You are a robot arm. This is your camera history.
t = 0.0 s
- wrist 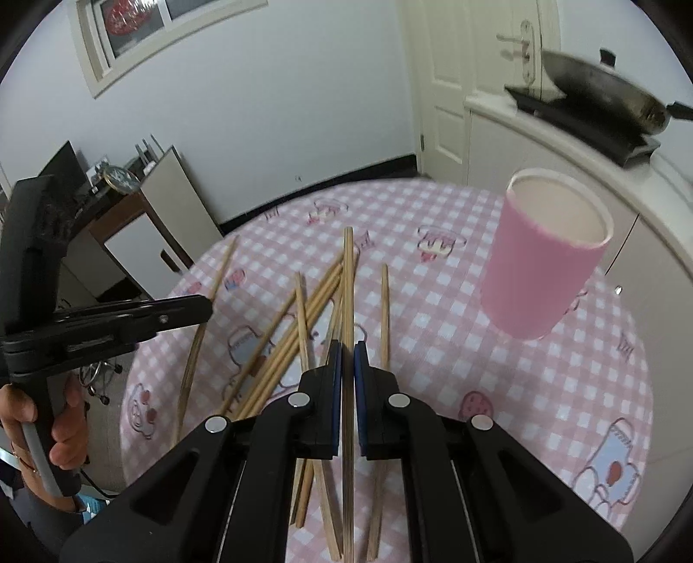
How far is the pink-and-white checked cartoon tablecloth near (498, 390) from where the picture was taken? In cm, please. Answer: The camera is 16.2 cm from the pink-and-white checked cartoon tablecloth near (498, 390).
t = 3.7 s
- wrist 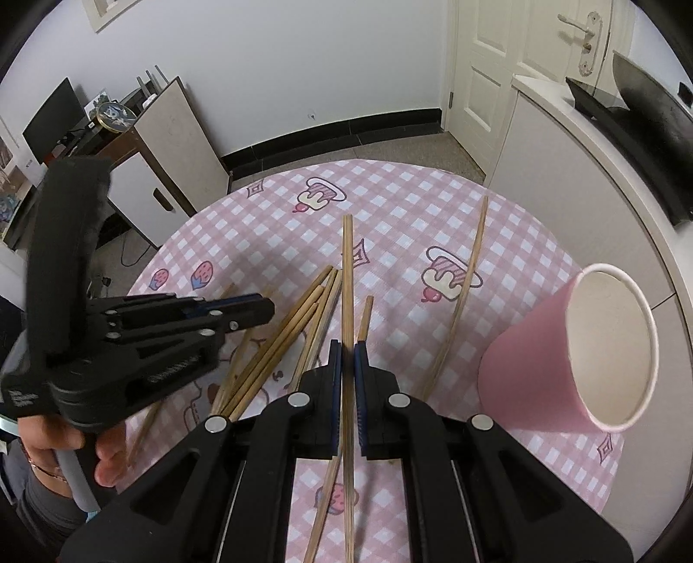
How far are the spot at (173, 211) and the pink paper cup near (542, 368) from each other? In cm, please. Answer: 114.4 cm
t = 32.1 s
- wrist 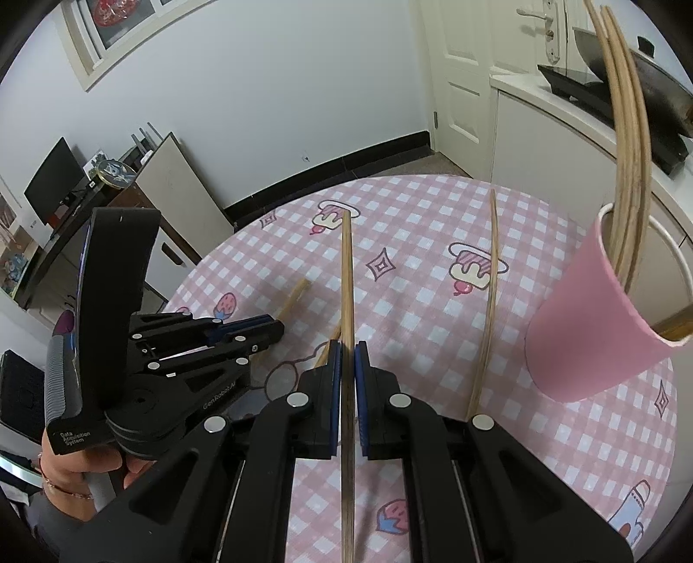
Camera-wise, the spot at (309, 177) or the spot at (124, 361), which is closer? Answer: The spot at (124, 361), by the look of it.
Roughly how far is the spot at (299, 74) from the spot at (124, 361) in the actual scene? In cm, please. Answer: I get 143.3 cm.
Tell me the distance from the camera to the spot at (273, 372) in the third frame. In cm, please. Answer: 19.4 cm from the camera.
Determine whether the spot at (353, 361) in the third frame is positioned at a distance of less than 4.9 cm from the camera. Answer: nope
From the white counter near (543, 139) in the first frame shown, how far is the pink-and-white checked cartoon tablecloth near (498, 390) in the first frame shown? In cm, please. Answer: It comes to 38.1 cm.
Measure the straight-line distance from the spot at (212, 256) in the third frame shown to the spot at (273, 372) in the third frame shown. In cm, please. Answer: Estimated: 17.4 cm.
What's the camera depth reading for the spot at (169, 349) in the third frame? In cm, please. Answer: About 14.6 cm from the camera.
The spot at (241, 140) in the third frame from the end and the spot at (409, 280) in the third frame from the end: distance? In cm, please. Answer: The distance is about 140.8 cm.
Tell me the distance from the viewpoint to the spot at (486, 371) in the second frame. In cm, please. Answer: The camera is 15.7 cm from the spot at (486, 371) in the second frame.
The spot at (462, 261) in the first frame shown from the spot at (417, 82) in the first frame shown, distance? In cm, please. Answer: 147.2 cm or so.
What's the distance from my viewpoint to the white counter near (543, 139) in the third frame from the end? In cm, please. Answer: Depth: 28.6 cm.
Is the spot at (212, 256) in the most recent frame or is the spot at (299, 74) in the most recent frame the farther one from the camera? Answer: That's the spot at (299, 74) in the most recent frame.
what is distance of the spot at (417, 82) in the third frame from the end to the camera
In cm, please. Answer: About 116.2 cm.
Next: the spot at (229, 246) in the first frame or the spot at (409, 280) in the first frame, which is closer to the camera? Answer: The spot at (409, 280) in the first frame is nearer.
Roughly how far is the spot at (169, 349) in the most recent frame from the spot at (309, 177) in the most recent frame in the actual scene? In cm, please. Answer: I'd say 151.1 cm.
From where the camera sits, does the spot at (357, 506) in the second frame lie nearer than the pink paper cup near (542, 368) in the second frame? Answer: nope
